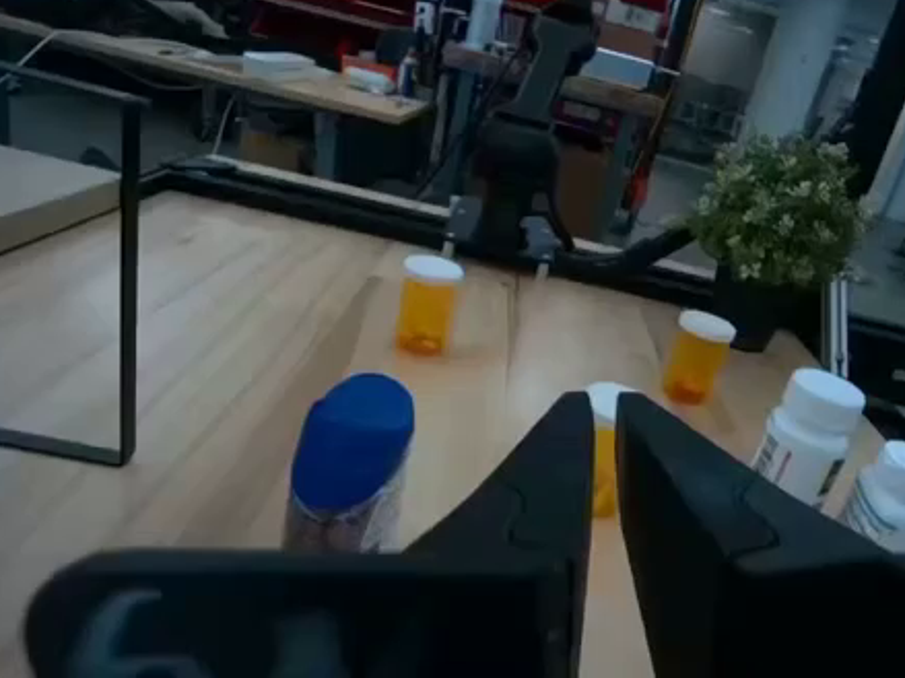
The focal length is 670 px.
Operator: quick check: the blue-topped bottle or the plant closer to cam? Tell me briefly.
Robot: The blue-topped bottle.
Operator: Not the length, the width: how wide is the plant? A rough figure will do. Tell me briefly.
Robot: Somewhere near 0.15 m.
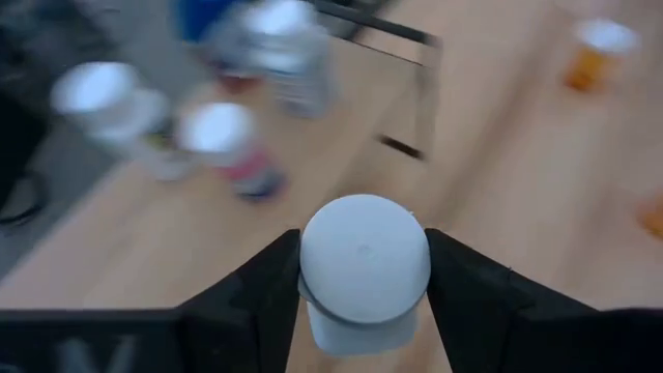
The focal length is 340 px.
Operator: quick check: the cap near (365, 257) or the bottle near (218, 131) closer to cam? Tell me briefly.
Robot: The cap.
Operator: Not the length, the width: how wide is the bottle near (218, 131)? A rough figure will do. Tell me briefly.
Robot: Somewhere near 0.04 m.
